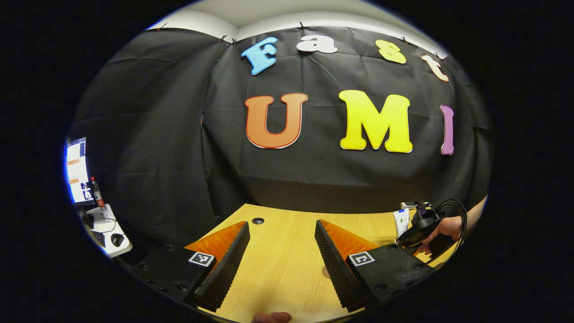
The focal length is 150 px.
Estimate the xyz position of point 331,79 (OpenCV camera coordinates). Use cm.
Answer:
(20.9, -44.9, 54.0)

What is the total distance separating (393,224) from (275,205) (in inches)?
21.38

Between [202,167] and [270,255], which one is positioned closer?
[270,255]

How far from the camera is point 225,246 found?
9.0cm

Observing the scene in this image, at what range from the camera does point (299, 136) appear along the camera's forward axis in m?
0.597

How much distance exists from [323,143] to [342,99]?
9.72 inches

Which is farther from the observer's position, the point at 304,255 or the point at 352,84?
the point at 352,84

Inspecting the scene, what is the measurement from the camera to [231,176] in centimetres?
65.8

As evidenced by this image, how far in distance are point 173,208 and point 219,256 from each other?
610mm

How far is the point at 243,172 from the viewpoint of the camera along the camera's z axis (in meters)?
0.644

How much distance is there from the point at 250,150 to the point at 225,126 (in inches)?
7.31

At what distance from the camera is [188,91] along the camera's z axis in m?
0.474

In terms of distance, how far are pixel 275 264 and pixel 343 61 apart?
3.201 ft

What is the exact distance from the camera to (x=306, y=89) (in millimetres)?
587

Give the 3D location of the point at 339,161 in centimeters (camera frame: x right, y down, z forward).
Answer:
(21.4, -0.9, 55.4)

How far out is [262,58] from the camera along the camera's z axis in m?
0.608

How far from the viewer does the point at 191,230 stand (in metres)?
0.518

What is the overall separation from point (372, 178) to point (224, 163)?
2.229ft

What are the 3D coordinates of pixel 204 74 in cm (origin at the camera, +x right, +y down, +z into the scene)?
(-44.8, -54.5, 52.6)

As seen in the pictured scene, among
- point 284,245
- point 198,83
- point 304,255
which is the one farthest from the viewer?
point 198,83

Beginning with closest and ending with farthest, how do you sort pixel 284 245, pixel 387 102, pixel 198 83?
pixel 284 245
pixel 387 102
pixel 198 83

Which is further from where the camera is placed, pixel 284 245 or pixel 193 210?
pixel 193 210

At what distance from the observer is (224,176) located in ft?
2.175
